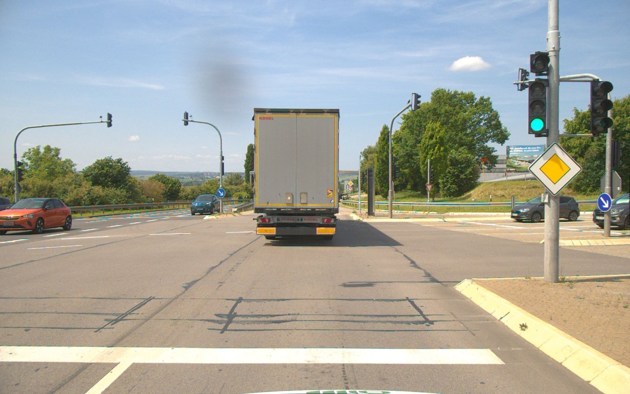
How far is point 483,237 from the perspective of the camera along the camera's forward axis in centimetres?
2020

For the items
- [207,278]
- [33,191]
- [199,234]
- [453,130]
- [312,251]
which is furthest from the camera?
[453,130]

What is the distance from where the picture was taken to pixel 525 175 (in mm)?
63520

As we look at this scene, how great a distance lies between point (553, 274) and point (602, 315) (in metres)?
4.60

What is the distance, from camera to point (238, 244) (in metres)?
16.6

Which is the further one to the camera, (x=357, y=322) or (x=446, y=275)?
(x=446, y=275)

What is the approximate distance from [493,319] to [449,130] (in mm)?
60787

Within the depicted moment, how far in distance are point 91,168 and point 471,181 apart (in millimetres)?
41172

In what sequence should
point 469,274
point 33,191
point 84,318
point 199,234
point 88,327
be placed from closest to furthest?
point 88,327
point 84,318
point 469,274
point 199,234
point 33,191

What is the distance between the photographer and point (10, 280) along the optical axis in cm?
942

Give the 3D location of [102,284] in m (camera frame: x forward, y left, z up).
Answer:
(9.09, 3.73, -1.49)

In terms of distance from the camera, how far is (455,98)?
69577 mm

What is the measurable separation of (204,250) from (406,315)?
359 inches

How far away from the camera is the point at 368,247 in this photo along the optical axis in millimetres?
15925

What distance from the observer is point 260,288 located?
885 centimetres

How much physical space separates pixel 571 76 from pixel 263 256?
13.6m

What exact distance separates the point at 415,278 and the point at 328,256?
3816mm

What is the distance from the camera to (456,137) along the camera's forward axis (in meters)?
65.3

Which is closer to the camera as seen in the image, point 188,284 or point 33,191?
point 188,284

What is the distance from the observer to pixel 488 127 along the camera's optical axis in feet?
224

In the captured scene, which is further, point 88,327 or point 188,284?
point 188,284

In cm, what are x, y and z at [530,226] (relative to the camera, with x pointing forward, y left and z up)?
(2719, -1080, -157)

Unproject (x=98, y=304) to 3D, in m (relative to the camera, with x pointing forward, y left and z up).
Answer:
(7.49, 3.13, -1.49)
